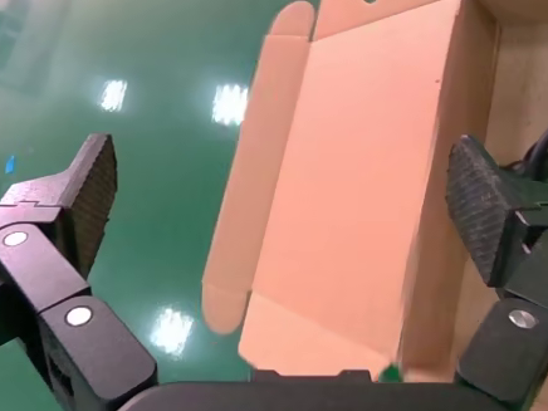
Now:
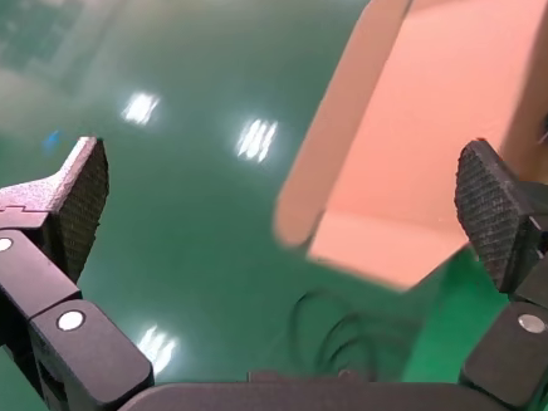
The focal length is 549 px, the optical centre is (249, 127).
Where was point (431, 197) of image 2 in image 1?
[354, 285]
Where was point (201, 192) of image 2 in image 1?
[129, 262]
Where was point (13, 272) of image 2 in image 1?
on the gripper
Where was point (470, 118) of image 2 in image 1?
[385, 183]
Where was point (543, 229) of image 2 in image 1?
on the gripper
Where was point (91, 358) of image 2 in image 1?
on the gripper
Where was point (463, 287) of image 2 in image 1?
hidden
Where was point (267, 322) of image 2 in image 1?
out of view
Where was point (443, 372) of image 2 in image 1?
out of view
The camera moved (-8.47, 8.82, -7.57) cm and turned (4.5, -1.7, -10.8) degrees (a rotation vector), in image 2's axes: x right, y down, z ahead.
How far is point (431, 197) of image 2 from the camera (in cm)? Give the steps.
Match in image 1: (354, 285)
Lens distortion: small
With the camera's turn undone = (354, 285) rotated by (-4.5, 1.7, 10.8) degrees = (337, 353)
Disparity in y = 353 - 197 = 156 px
Pixels from centre = 353 - 127 = 226 px
Depth = (focal length * move down - pixels from centre * move ahead) / disparity = (549 * 8.82 - 226 * (-7.57)) / 156 = (4842.18 - (-1710.82)) / 156 = 6553 / 156 = 42.0 cm
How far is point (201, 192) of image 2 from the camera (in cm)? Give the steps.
Match in image 1: (129, 262)
Lens distortion: small
With the camera's turn undone = (129, 262) rotated by (-4.5, 1.7, 10.8) degrees = (116, 283)
Disparity in y = 283 - 192 = 91 px
Pixels from centre = 283 - 127 = 156 px
Depth = (focal length * move down - pixels from centre * move ahead) / disparity = (549 * 8.82 - 156 * (-7.57)) / 91 = (4842.18 - (-1180.92)) / 91 = 6023.1 / 91 = 66.2 cm
